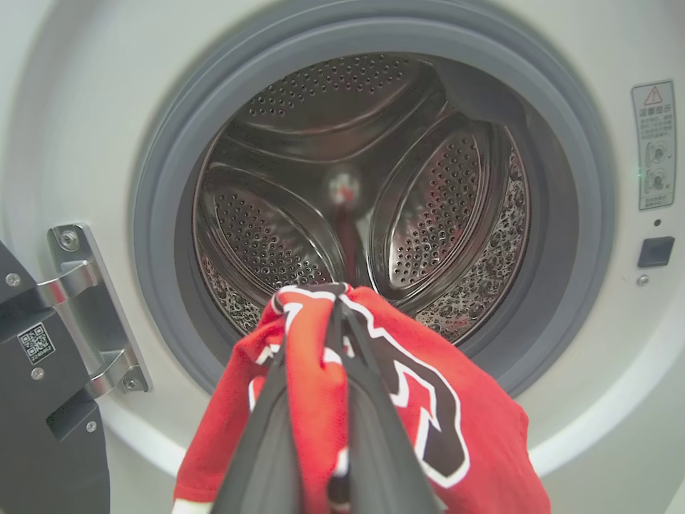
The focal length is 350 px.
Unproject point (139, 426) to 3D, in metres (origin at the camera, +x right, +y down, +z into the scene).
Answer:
(-0.163, 0.137, 0.269)

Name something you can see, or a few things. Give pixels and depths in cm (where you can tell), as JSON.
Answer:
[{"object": "door hinge", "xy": [90, 306], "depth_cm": 22.0}, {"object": "jersey", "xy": [432, 429]}, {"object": "grey seal", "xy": [589, 215], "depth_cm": 22.2}, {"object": "steel drum", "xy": [362, 193]}]

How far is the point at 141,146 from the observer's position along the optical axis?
0.193 meters

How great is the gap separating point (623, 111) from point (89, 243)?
0.328 metres

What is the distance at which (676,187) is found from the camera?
221 mm

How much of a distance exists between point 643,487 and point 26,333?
0.481 meters

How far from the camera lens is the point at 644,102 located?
20.0 centimetres

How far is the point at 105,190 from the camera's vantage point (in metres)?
0.201

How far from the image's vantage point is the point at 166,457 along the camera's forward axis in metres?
0.276

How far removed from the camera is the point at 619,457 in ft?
0.957

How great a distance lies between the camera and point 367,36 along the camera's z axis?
0.570 ft

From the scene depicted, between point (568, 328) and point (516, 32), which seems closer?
point (516, 32)

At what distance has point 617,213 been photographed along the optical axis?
0.228m

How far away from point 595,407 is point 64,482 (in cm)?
37.3

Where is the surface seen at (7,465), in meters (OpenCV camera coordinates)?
(-0.164, 0.103, 0.154)

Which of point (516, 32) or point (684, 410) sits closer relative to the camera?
point (516, 32)

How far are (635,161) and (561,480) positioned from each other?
25.6 cm
